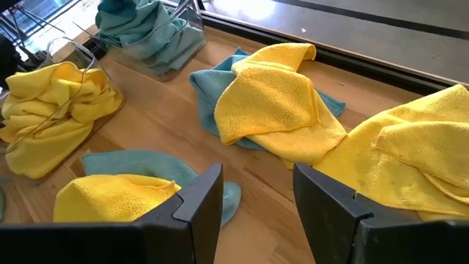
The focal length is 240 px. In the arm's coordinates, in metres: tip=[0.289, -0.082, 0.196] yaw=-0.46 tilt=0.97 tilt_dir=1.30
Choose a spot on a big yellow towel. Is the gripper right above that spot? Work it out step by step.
Big yellow towel: pixel (410, 158)
Where the gripper would land: (295, 242)
Offset right in the picture ~ 0.144 m
Offset up in the picture ~ 0.081 m
Picture right, in the arm's axes = (cos(yaw), sin(yaw)) = (cos(-0.46), sin(-0.46)) = (0.896, -0.444)
Picture up, in the arm's axes = (-sin(yaw), cos(yaw)) = (0.444, 0.896)
Move = offset right * picture right + offset up * picture up = 0.144 * (0.896, -0.444) + 0.081 * (0.444, 0.896) = (0.165, 0.009) m
New position = tip + move = (0.289, -0.082) + (0.165, 0.009) = (0.454, -0.073) m
Distance to move = sqrt(0.165**2 + 0.009**2) = 0.165 m
Lined up (within 0.02 m)? 0.165 >= 0.02, so no
